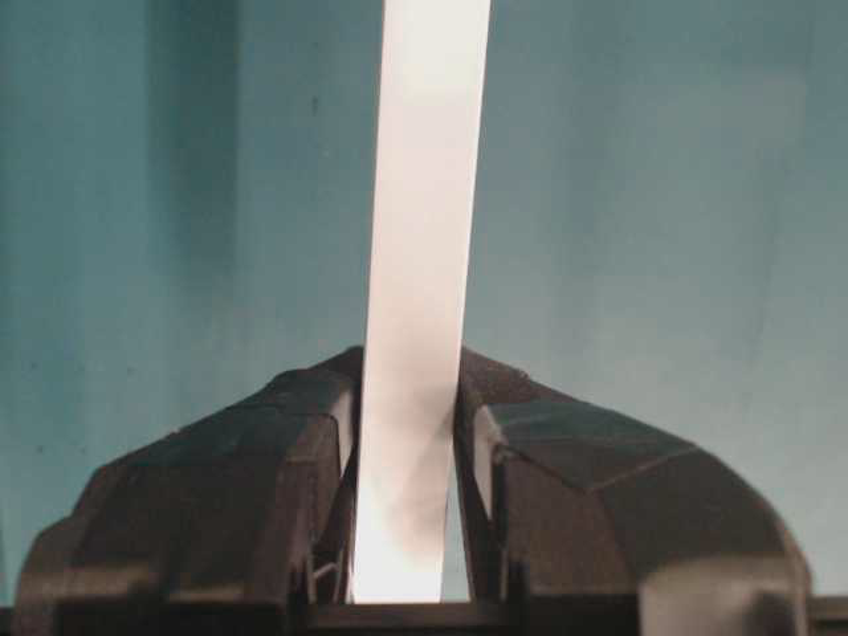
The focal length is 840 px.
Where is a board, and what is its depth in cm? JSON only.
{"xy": [416, 331], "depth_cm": 13.1}
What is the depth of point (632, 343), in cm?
34.8
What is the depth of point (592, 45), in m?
0.32
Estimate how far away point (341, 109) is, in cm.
32.2
